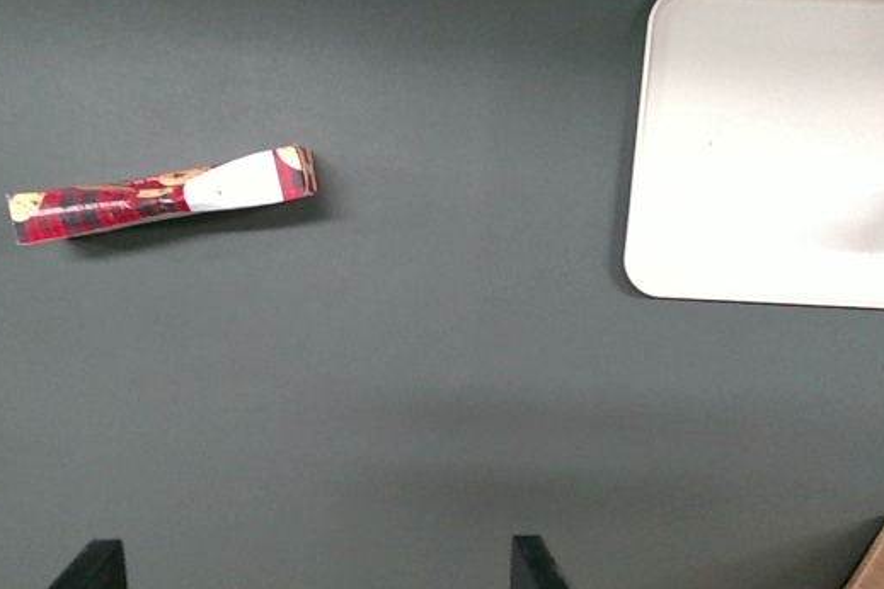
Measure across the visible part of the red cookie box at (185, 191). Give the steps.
Actual size ≈ 24.8 cm
Endpoints: (11, 222), (313, 170)
Apparent size = √((313 − 11)² + (222 − 170)²) = 306 px
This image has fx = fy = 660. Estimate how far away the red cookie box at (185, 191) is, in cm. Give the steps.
Distance from the camera = focal length × actual size / apparent size = 660 × 24.8 / 306 = 53.5 cm
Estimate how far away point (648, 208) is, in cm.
58.1
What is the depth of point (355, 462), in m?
0.620
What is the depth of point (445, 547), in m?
0.630
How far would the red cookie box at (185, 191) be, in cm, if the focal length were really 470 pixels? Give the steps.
Distance from the camera = focal length × actual size / apparent size = 470 × 24.8 / 306 = 38.1 cm
